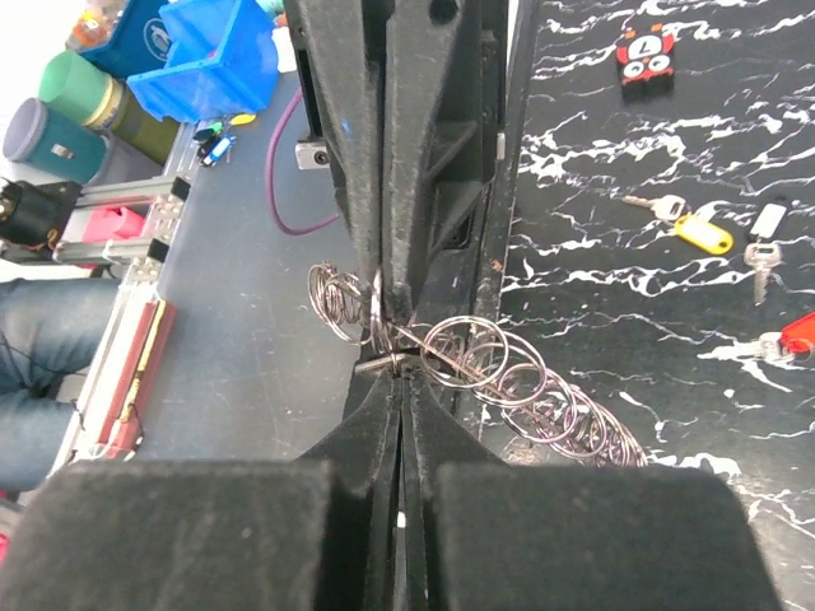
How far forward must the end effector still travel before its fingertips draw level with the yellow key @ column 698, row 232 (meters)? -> about 0.252 m
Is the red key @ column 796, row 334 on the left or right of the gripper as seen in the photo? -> right
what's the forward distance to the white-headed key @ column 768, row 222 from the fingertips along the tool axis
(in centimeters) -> about 24.4 cm
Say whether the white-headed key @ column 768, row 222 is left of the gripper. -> no
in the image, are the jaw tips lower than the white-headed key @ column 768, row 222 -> yes
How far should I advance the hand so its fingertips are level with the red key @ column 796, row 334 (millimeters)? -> about 150 mm
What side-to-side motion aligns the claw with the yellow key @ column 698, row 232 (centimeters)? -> 25.5 cm to the right
